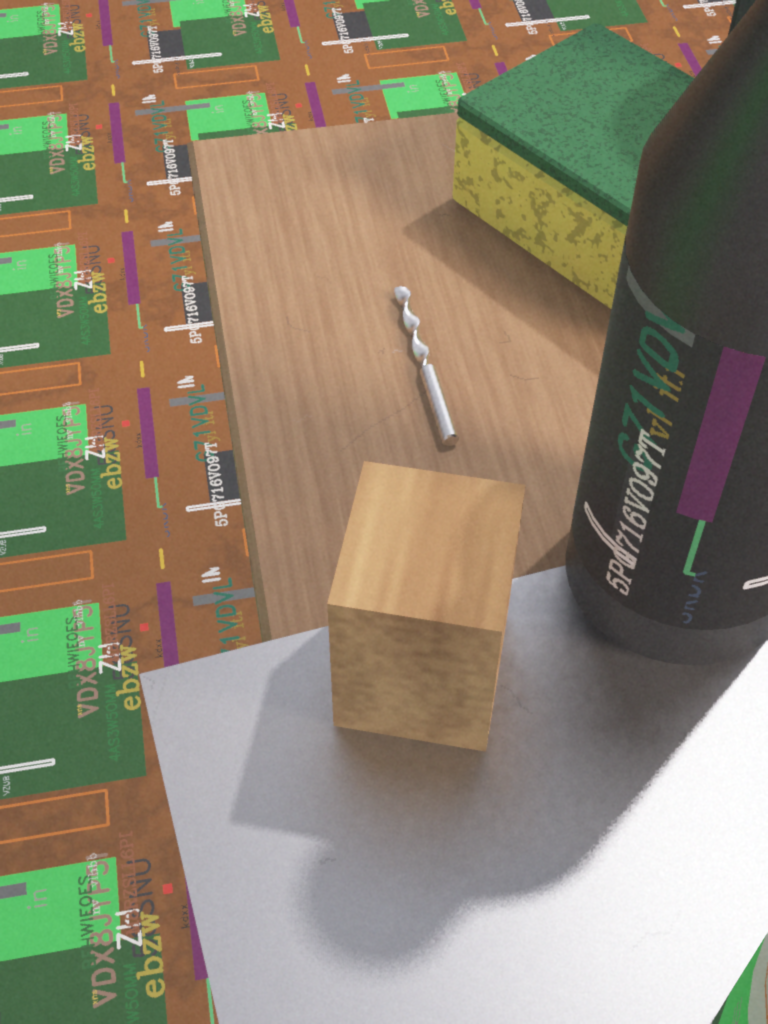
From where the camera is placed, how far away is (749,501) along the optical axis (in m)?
0.261

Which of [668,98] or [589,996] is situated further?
[668,98]

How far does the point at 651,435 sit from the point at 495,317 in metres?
0.131

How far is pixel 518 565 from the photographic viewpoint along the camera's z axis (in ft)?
1.079

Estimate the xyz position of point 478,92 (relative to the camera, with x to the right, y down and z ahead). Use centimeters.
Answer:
(2.7, -12.0, 38.6)

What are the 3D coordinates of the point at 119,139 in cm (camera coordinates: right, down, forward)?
(-27.7, -39.0, 140.8)

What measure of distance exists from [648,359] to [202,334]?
3.331 feet

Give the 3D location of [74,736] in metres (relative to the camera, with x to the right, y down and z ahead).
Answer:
(-0.225, 0.163, 0.977)

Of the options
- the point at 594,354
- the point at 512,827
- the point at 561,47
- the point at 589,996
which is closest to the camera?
the point at 589,996

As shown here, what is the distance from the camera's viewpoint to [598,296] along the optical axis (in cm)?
38.3

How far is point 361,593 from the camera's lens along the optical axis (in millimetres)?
262

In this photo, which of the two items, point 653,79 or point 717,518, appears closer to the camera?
point 717,518

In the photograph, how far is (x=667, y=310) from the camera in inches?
9.31

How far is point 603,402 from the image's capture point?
10.75 inches

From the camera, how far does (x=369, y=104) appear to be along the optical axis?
1.447m

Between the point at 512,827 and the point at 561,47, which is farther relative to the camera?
the point at 561,47

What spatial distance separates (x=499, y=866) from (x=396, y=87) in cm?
130.3

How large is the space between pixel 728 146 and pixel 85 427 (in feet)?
3.270

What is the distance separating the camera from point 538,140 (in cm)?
37.2

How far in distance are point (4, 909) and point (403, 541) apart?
725 millimetres

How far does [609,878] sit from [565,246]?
0.184 m

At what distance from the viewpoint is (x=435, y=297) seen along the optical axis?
1.270 feet

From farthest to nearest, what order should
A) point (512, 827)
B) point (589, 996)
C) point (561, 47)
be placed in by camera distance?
point (561, 47) > point (512, 827) > point (589, 996)
